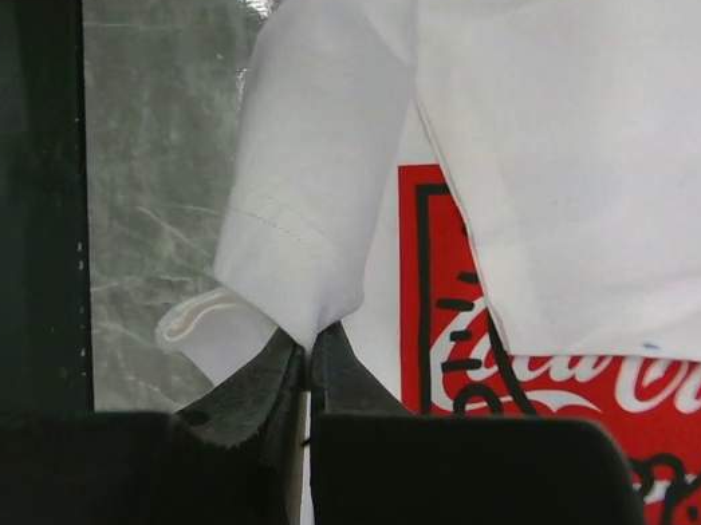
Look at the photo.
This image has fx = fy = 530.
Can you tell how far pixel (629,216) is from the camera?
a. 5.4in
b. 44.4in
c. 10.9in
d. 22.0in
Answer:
c
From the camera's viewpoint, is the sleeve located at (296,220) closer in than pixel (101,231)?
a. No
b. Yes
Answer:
b
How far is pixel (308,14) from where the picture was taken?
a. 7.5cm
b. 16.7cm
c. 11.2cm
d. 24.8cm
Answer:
b
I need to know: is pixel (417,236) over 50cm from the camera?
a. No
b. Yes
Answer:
a
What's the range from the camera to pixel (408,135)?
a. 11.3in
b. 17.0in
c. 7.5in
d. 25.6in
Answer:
a
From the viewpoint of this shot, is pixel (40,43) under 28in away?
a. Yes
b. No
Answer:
a
